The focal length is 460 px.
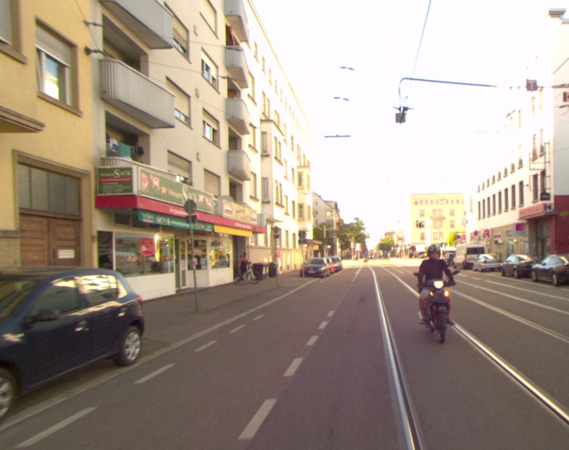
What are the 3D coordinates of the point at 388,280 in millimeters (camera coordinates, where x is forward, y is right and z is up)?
(26523, 6378, -3309)

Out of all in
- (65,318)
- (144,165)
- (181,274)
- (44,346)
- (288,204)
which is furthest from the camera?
(288,204)

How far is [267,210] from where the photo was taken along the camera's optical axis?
32.5m

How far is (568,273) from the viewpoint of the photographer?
720 inches

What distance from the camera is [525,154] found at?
3424 cm

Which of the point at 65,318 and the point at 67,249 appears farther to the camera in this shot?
the point at 67,249

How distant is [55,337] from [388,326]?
6.54m

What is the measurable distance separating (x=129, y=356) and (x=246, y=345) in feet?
7.94

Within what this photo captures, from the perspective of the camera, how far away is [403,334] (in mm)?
8904

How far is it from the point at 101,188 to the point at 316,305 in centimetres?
723

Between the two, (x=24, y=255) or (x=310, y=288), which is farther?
(x=310, y=288)

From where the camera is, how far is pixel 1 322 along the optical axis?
5.40 m

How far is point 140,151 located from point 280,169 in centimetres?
1881

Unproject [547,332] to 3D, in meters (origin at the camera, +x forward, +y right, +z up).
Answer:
(8.24, 5.31, -2.15)

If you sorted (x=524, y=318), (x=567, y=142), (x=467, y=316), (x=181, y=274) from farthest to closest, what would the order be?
1. (x=567, y=142)
2. (x=181, y=274)
3. (x=467, y=316)
4. (x=524, y=318)

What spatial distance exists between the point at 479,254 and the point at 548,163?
38.3ft

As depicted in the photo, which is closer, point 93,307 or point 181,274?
point 93,307

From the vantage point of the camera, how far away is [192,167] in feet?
67.2

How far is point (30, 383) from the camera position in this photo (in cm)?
537

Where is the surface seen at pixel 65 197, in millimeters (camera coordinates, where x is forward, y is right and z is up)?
(12804, -5269, 625)

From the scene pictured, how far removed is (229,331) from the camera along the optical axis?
435 inches

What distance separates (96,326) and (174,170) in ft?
42.7

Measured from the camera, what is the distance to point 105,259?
13990mm
